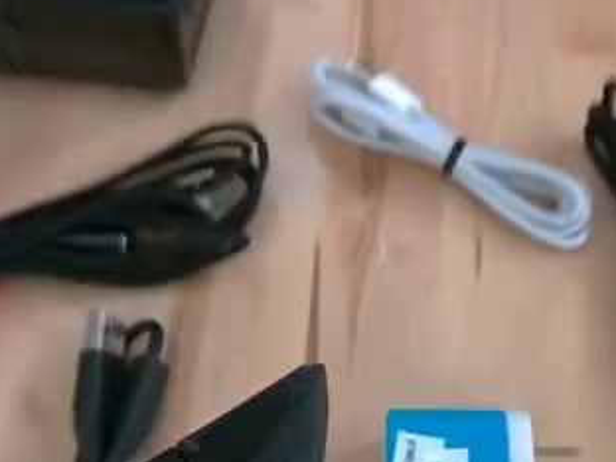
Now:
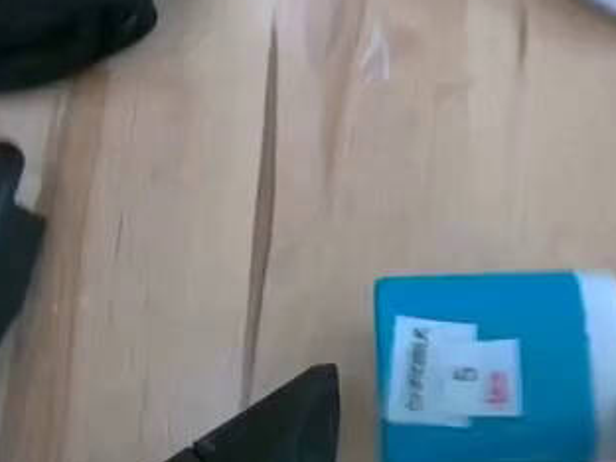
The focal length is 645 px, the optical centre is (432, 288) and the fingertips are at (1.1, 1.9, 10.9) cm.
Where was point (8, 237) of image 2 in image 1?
[153, 382]
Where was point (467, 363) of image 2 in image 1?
[437, 461]
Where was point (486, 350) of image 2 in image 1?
[449, 454]
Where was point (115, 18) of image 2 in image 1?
[221, 243]
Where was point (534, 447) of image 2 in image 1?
out of view
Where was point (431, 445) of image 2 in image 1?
out of view
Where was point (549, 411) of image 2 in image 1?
out of view
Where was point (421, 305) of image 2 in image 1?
[413, 425]
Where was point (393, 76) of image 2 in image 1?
[394, 275]
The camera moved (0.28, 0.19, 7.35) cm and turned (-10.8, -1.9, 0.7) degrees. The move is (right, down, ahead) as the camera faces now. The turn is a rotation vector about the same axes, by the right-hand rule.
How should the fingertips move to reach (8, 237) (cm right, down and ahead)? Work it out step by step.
In image 1: (153, 382)
Lens distortion: small
With the camera's turn undone = (153, 382) rotated by (10.8, 1.9, -0.7) degrees = (181, 262)
Parallax in x = 181 - 8 = 173 px
Pixels from centre = 181 - 432 = -251 px
Depth = (focal length · move right - pixels from centre · move ahead) / parallax = (645 · 0.28 - (-251) · 7.35) / 173 = (180.6 - (-1844.85)) / 173 = 2025.45 / 173 = 11.7 cm
Right of the camera = (x - centre x) · depth / focal length = (8 - 432) · 11.7 / 645 = -7.7 cm
Down from the camera = (y - centre y) · depth / focal length = (237 - 288) · 11.7 / 645 = -0.9 cm
From the fingertips = (right, down, depth) - fingertips = (-7.7, -0.9, 11.7) - (1.1, 1.9, 10.9) = (-8.8, -2.8, 0.8) cm
Would closing now pinch that exact spot? no
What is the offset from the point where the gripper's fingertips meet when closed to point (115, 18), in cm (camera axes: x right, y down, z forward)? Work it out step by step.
In image 1: (221, 243)
Lens distortion: small
With the camera's turn undone = (221, 243) rotated by (10.8, 1.9, -0.7) degrees = (237, 121)
Parallax in x = 237 - 115 = 122 px
Pixels from centre = 237 - 432 = -195 px
Depth = (focal length · move right - pixels from centre · move ahead) / parallax = (645 · 0.28 - (-195) · 7.35) / 122 = (180.6 - (-1433.25)) / 122 = 1613.85 / 122 = 13.2 cm
Right of the camera = (x - centre x) · depth / focal length = (115 - 432) · 13.2 / 645 = -6.5 cm
Down from the camera = (y - centre y) · depth / focal length = (18 - 288) · 13.2 / 645 = -5.5 cm
From the fingertips = (right, down, depth) - fingertips = (-6.5, -5.5, 13.2) - (1.1, 1.9, 10.9) = (-7.6, -7.4, 2.3) cm
Would closing now pinch that exact spot? no
